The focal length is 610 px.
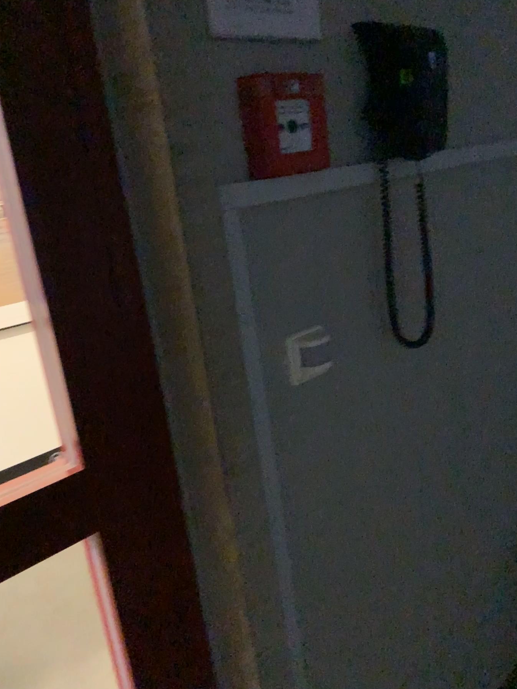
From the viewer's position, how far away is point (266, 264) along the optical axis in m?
0.91

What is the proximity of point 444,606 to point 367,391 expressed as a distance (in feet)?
2.09

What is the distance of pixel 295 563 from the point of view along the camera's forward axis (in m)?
1.02

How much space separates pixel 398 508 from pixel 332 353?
0.41m

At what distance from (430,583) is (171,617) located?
0.69 m

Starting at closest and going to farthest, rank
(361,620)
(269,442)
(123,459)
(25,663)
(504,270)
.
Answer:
(123,459)
(269,442)
(361,620)
(504,270)
(25,663)

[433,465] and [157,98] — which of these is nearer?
[157,98]

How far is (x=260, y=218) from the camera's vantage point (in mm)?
900

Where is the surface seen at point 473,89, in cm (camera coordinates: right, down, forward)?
(46, -55, 130)

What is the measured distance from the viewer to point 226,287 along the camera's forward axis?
2.67ft

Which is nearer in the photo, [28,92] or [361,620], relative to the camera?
[28,92]

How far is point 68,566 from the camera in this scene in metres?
2.48

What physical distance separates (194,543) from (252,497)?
0.11m

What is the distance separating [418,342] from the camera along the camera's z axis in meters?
1.21

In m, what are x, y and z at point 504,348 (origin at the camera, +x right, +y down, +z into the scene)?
(0.58, 0.01, 1.45)

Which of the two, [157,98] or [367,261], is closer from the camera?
[157,98]

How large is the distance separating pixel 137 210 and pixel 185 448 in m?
0.34

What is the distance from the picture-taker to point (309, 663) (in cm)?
107

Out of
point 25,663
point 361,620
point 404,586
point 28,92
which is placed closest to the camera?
point 28,92

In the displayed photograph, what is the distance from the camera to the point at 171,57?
0.72 m

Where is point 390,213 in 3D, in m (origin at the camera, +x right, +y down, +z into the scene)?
(0.24, -0.24, 1.09)

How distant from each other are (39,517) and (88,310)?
0.86ft

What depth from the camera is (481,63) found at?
4.28 feet
